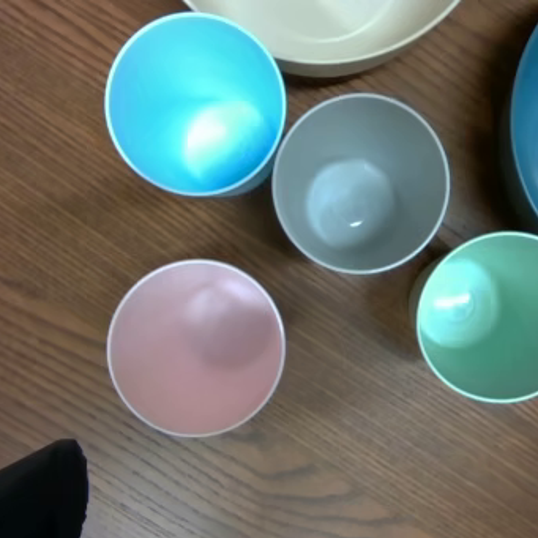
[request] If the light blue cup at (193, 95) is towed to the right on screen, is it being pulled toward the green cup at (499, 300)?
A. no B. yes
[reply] B
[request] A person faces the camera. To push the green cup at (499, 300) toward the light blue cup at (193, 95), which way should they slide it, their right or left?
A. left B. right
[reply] B
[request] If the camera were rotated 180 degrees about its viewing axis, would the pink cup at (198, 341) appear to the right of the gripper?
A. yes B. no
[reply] A
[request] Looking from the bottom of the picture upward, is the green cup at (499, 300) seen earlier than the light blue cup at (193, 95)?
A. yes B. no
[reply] A
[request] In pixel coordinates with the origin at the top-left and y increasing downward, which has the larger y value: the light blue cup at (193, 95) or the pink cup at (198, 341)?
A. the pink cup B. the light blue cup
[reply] A
